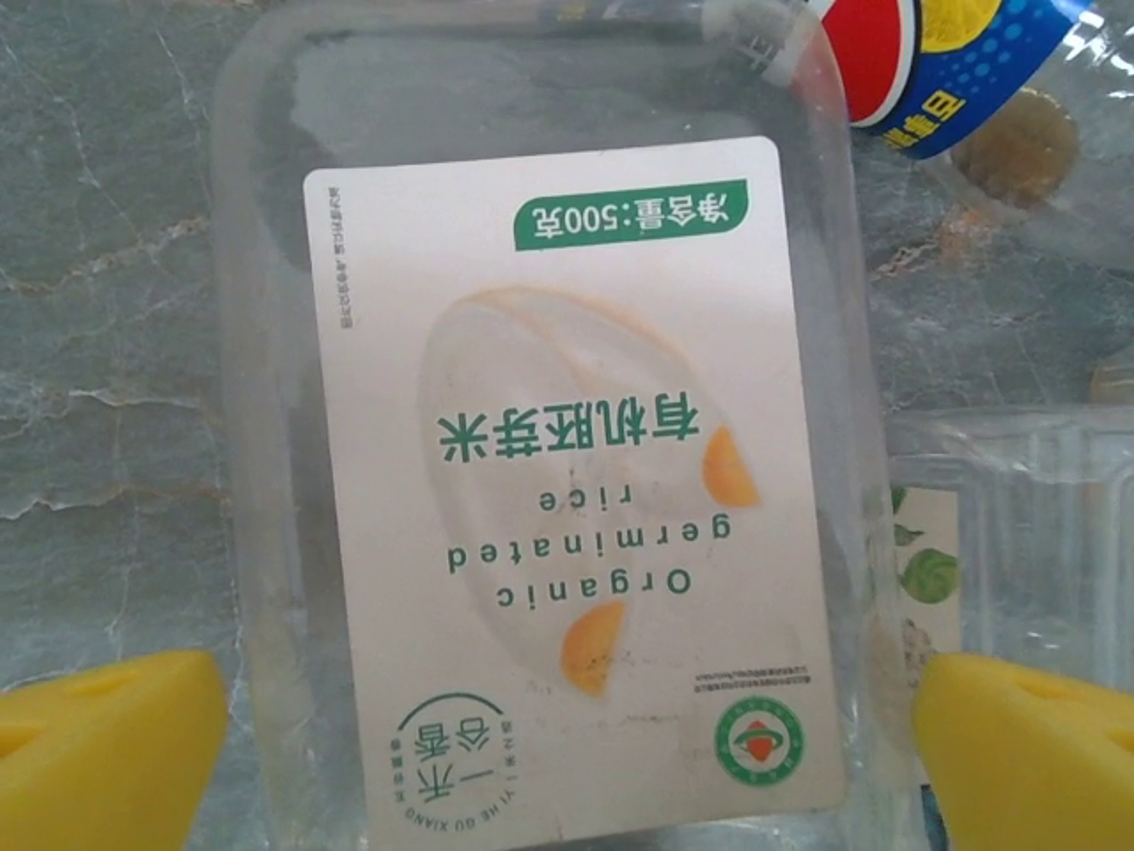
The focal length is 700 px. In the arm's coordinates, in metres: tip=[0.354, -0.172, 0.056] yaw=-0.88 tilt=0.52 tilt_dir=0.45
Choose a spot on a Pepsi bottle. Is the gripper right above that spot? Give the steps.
Pepsi bottle: pixel (939, 62)
Going straight down, the gripper lands at: (567, 685)
Gap right in the picture: about 0.054 m
Gap up in the picture: about 0.086 m
Picture right, in the arm's axes = (cos(yaw), sin(yaw)) = (cos(-0.88), sin(-0.88)) = (0.637, -0.771)
Picture up, in the arm's axes = (-sin(yaw), cos(yaw)) = (0.771, 0.637)
Move = gap right * picture right + gap up * picture up = 0.054 * (0.637, -0.771) + 0.086 * (0.771, 0.637) = (0.101, 0.013) m
Goal = tip + move = (0.354, -0.172) + (0.101, 0.013) = (0.455, -0.159) m
Distance to move = sqrt(0.101^2 + 0.013^2) = 0.102 m
Lined up (within 0.02 m)? 0.102 >= 0.02, so no
